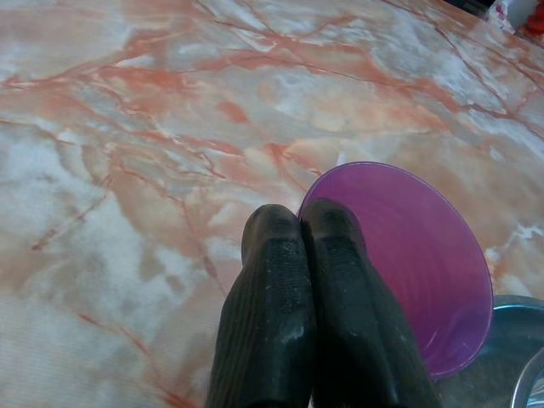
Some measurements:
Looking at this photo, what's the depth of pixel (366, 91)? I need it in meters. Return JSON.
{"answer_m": 0.344}
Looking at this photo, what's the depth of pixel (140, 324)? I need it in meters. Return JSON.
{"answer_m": 0.158}
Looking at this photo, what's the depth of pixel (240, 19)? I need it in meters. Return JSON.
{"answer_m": 0.349}
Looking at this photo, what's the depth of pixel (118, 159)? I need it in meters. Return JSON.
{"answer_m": 0.205}
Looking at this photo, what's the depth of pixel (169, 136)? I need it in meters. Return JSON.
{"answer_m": 0.228}
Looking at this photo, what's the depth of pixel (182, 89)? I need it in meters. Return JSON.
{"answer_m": 0.258}
